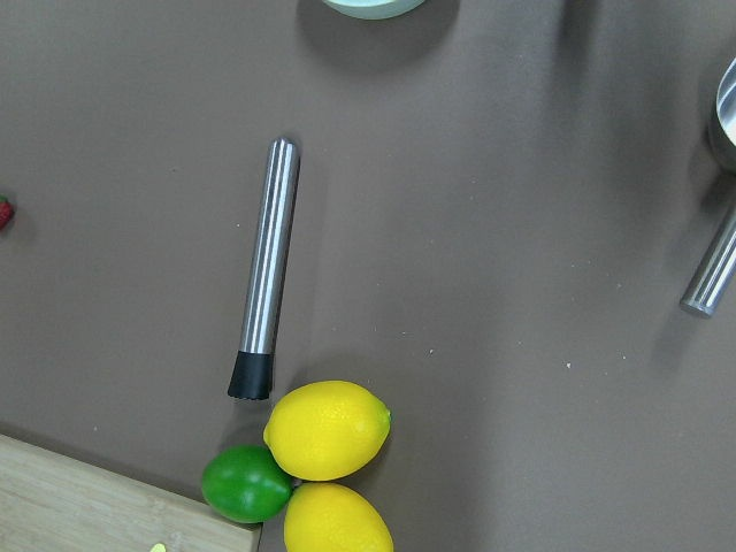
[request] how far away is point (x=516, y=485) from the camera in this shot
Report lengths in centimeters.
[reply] 38.0
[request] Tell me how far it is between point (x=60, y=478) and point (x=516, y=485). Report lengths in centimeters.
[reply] 37.5
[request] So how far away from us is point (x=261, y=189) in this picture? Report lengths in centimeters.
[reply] 44.2
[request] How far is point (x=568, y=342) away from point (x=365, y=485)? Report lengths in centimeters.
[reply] 18.6
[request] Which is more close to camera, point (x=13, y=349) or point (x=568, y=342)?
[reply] point (x=568, y=342)
